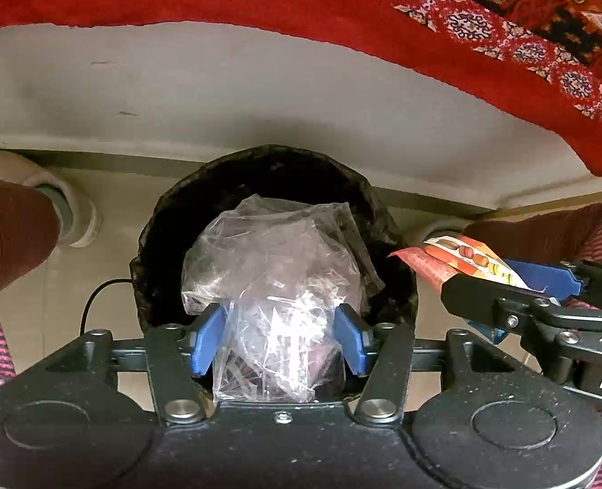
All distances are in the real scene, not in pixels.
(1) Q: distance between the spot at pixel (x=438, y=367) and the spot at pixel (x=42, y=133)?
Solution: about 52.6 centimeters
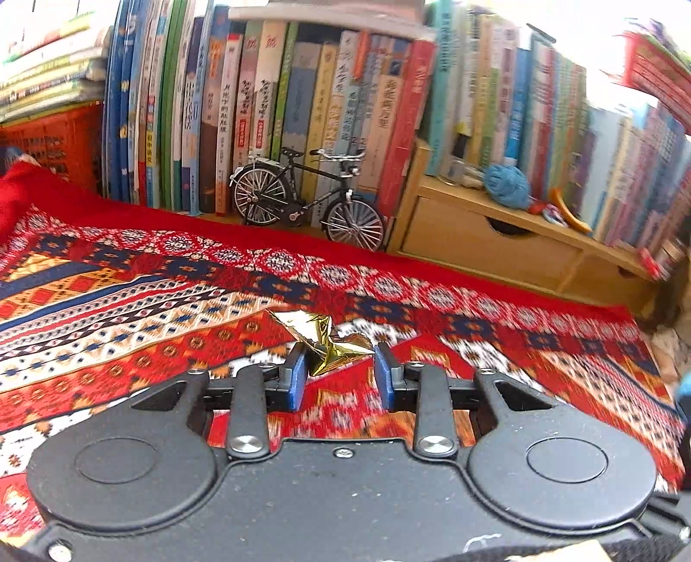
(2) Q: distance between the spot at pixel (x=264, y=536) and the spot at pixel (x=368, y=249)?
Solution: about 31.1 centimeters
